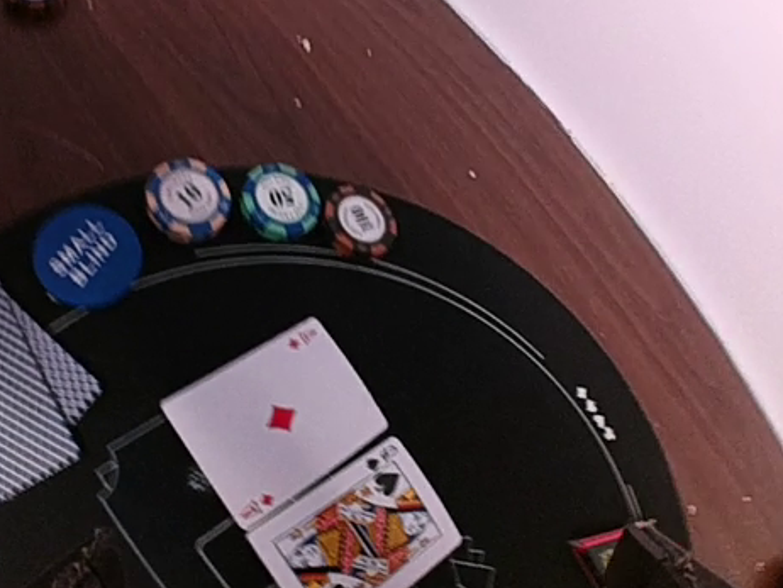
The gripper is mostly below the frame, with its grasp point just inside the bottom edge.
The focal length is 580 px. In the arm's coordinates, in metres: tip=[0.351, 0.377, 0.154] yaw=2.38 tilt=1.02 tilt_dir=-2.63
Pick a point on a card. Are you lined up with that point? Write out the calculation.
Card: at (266, 424)
Where the gripper would land if lowered straight down: (221, 570)
Offset right in the picture ~ 0.016 m
Offset up in the picture ~ 0.063 m
Picture right, in the arm's axes = (cos(yaw), sin(yaw)) = (cos(2.38), sin(2.38)) = (-0.724, 0.690)
Picture up, in the arm's axes = (-sin(yaw), cos(yaw)) = (-0.690, -0.724)
Move = offset right * picture right + offset up * picture up = 0.016 * (-0.724, 0.690) + 0.063 * (-0.690, -0.724) = (-0.055, -0.035) m
Goal = tip + move = (0.351, 0.377) + (-0.055, -0.035) = (0.296, 0.342) m
Length of the move = sqrt((-0.055)**2 + (-0.035)**2) = 0.065 m
Lined up (within 0.02 m)? 0.065 >= 0.02, so no
